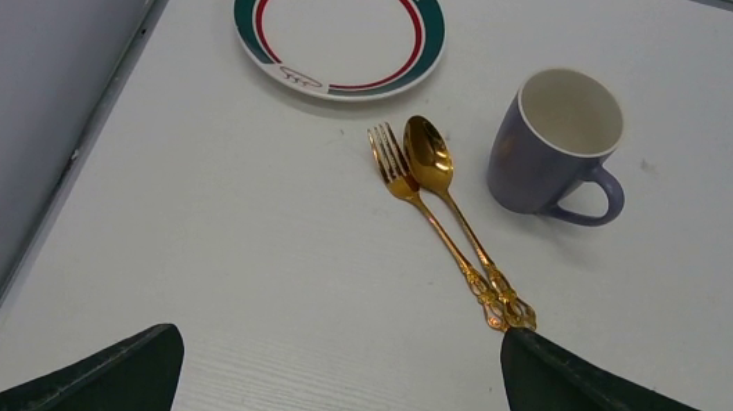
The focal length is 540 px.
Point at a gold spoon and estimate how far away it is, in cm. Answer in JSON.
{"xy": [427, 151], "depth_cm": 44.8}
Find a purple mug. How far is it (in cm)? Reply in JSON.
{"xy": [559, 161], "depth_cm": 37.4}
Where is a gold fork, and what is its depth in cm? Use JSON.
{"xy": [392, 165], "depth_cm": 45.7}
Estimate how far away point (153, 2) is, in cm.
51.7
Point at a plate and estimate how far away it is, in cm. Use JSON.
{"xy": [334, 20], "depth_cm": 52.6}
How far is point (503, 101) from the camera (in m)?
0.51
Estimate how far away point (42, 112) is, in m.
0.43
